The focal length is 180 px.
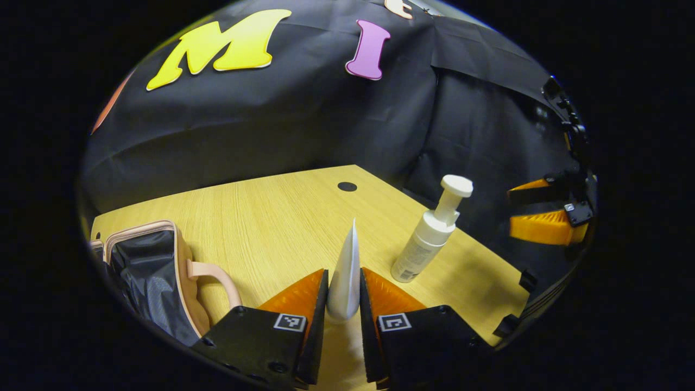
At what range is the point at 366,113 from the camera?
0.495m

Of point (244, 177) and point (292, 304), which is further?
point (244, 177)

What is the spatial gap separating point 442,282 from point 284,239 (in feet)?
0.951

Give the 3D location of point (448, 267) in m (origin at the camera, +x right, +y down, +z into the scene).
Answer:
(0.197, 0.154, 0.267)

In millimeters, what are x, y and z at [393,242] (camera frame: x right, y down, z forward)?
(87, 95, 304)

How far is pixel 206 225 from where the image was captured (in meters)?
0.243

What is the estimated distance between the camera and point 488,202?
0.569 m

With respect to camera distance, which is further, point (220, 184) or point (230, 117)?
point (220, 184)

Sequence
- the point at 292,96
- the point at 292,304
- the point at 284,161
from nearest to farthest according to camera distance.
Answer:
1. the point at 292,304
2. the point at 292,96
3. the point at 284,161

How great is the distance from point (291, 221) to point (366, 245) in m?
0.147

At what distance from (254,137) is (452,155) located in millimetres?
670

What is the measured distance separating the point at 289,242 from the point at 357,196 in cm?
22.1

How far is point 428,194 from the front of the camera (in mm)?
694

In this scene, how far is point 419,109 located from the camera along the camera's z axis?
0.573m

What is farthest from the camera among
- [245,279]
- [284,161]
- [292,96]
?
[284,161]

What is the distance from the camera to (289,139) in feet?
1.360

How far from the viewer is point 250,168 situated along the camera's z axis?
398 mm

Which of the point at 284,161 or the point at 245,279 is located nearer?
the point at 245,279

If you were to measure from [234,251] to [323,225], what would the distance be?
17.2cm

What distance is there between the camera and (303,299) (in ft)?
0.288

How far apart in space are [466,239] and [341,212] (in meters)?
0.327

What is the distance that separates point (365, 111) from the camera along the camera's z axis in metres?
0.486

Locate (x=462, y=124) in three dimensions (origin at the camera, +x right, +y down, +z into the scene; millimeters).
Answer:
(440, -314, 489)
